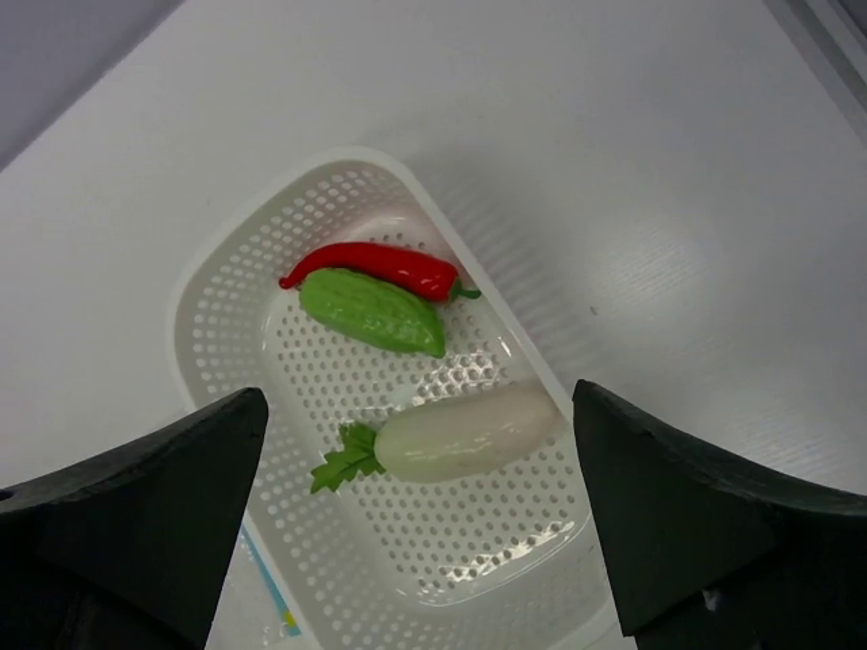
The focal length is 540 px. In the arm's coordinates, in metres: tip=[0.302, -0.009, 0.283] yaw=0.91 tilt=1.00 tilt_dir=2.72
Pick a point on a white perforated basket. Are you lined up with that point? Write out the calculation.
White perforated basket: pixel (224, 305)
Where the gripper would land if lowered straight down: (546, 384)
Error right in the image ≈ -0.253 m
Error up in the image ≈ 0.064 m
Image right, in the arm's axes = (cos(yaw), sin(yaw)) = (cos(0.91), sin(0.91)) = (0.614, 0.790)
Image up, in the arm's axes = (-sin(yaw), cos(yaw)) = (-0.790, 0.614)
Move = error right × image right + error up × image up = -0.253 × (0.614, 0.790) + 0.064 × (-0.790, 0.614) = (-0.206, -0.161) m
New position = tip + move = (0.302, -0.009) + (-0.206, -0.161) = (0.096, -0.170) m
Length of the move = √((-0.206)² + (-0.161)²) = 0.261 m
Lined up (within 0.02 m)? 0.261 ≥ 0.02, so no
